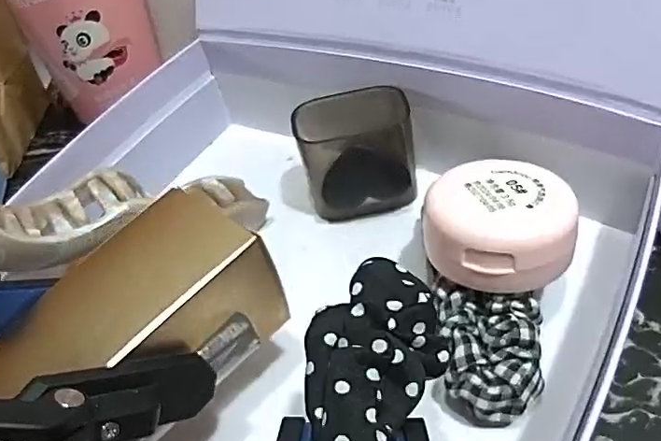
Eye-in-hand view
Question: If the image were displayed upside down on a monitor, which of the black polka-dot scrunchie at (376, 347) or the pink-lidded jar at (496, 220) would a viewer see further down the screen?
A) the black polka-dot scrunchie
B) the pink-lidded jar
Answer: B

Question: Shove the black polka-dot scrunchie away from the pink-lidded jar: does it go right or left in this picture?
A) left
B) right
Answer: A

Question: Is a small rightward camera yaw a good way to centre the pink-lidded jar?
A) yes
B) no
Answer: A

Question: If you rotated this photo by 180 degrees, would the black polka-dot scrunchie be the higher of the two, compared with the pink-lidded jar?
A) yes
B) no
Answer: A

